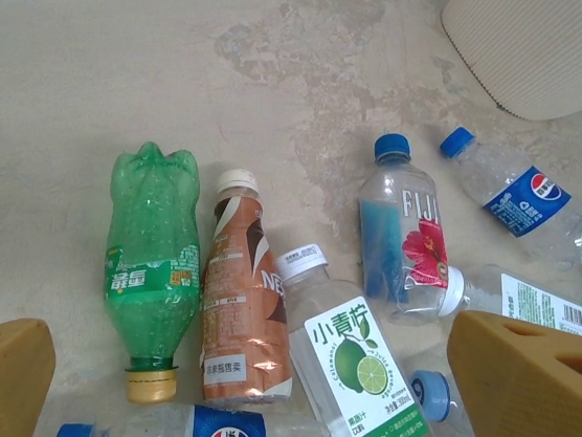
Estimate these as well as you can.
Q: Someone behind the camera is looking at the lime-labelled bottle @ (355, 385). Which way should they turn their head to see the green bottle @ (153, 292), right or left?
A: left
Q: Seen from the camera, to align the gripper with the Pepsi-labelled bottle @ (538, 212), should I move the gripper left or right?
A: right
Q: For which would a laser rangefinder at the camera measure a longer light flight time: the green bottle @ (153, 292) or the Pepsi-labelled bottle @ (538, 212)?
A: the Pepsi-labelled bottle
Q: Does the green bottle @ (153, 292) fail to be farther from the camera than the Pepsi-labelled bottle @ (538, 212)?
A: yes
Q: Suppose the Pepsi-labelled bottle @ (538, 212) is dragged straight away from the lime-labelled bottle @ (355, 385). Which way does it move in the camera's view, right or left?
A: right
